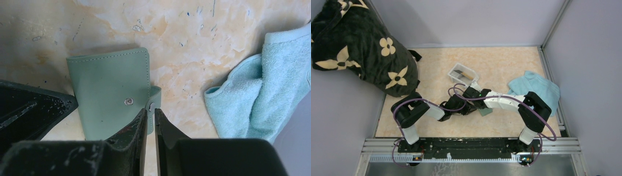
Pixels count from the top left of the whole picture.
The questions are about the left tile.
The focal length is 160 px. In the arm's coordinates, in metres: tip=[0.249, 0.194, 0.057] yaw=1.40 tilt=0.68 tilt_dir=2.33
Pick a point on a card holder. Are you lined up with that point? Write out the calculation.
Card holder: pixel (107, 88)
Where the gripper would land if lowered straight down: (141, 100)
Gap right in the picture ~ -0.034 m
Gap up in the picture ~ 0.020 m
Picture right, in the arm's axes = (cos(yaw), sin(yaw)) = (cos(1.40), sin(1.40)) = (0.170, 0.985)
Picture up, in the arm's axes = (-sin(yaw), cos(yaw)) = (-0.985, 0.170)
Move = gap right * picture right + gap up * picture up = -0.034 * (0.170, 0.985) + 0.020 * (-0.985, 0.170) = (-0.025, -0.030) m
Goal = tip + move = (0.249, 0.194) + (-0.025, -0.030) = (0.224, 0.164) m
Length of the move = sqrt((-0.025)**2 + (-0.030)**2) = 0.039 m
Lined up (within 0.02 m)? 0.039 >= 0.02, so no
